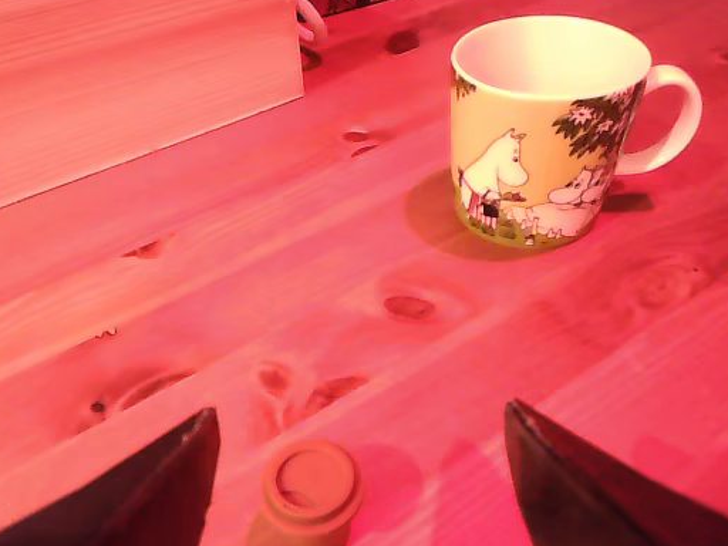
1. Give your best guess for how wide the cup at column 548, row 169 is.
About 11.2cm
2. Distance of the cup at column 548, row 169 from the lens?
About 27.0cm
